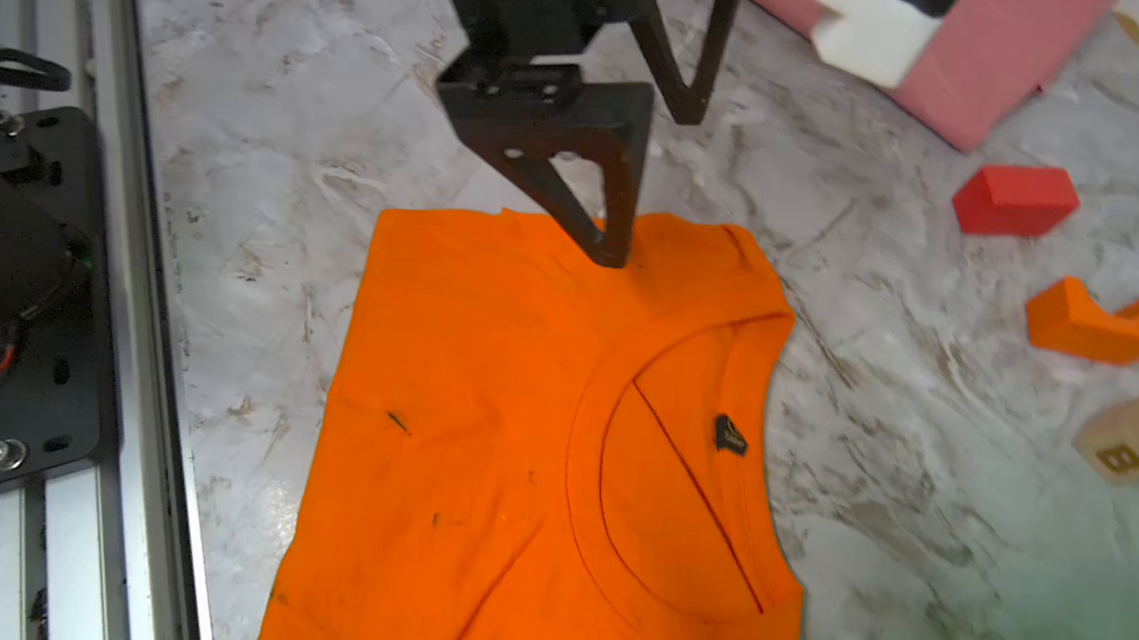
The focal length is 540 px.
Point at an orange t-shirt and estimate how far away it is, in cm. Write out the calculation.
Pixel: (535, 551)
Opposite edges: (315, 459), (769, 513)
Apparent span = √((769 − 315)² + (513 − 459)²) = 457 px
Actual span ≈ 22.2 cm
Distance = focal length × actual span ÷ apparent span = 540 × 22.2 ÷ 457 = 26.2 cm
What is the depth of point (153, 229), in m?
0.295
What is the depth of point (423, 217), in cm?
31.2
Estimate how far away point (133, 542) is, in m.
0.240
